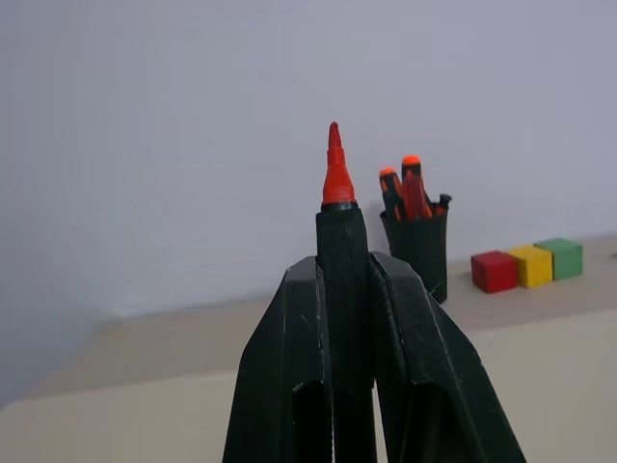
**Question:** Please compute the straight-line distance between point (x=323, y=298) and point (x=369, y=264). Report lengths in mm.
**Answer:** About 21 millimetres.

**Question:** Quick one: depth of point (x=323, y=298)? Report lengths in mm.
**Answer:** About 76 millimetres.

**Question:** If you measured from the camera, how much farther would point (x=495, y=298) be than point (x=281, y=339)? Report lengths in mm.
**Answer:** About 420 millimetres.

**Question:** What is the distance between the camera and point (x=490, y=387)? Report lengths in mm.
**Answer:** About 60 millimetres.

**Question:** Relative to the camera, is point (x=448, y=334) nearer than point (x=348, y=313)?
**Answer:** Yes.

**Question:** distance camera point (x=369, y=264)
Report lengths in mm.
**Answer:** About 93 millimetres.

